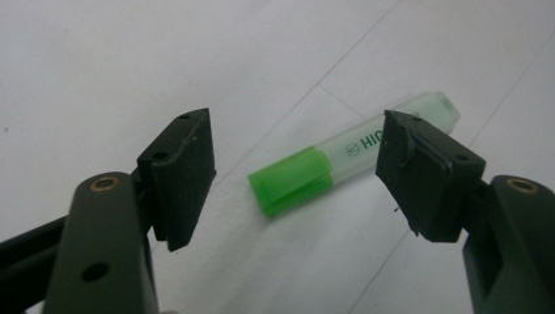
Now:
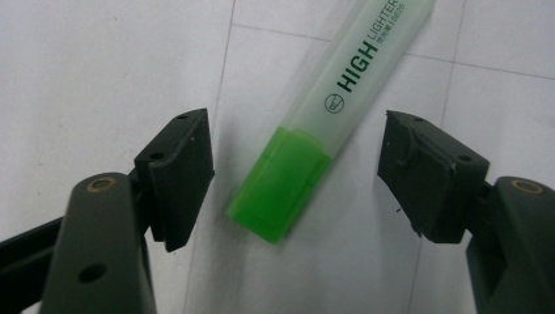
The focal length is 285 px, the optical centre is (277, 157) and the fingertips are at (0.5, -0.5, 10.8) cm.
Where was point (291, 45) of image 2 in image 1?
[345, 112]
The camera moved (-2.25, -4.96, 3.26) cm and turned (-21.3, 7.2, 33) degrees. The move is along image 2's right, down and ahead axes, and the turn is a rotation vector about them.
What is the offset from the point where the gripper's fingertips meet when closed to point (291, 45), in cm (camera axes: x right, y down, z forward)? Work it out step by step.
In image 1: (345, 112)
Lens distortion: small
Without the rotation = (345, 112) rotated by (21.3, -7.2, -33) degrees = (244, -27)
Shift in y = -27 - 45 = -72 px
Pixels from centre = -27 - 157 = -184 px
Depth = (focal length · move down - pixels from centre · move ahead) / shift = (285 · (-4.96) - (-184) · 3.26) / (-72) = (-1413.6 - (-599.84)) / (-72) = -813.76 / (-72) = 11.3 cm
Right of the camera = (x - centre x) · depth / focal length = (291 - 277) · 11.3 / 285 = 0.6 cm
Down from the camera = (y - centre y) · depth / focal length = (45 - 157) · 11.3 / 285 = -4.4 cm
From the fingertips = (right, down, depth) - fingertips = (0.6, -4.4, 11.3) - (0.5, -0.5, 10.8) = (0.1, -3.9, 0.5) cm
Between the fingers? no
